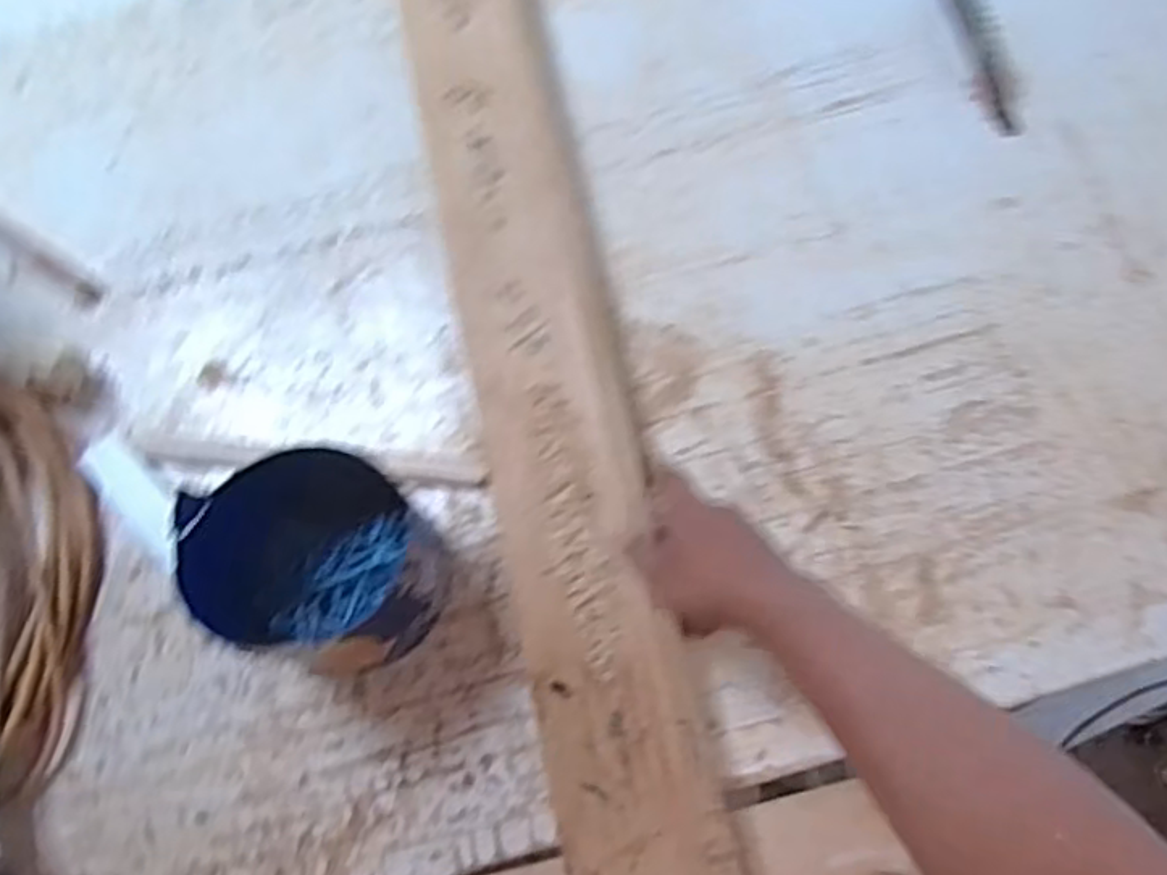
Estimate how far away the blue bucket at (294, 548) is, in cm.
58.1
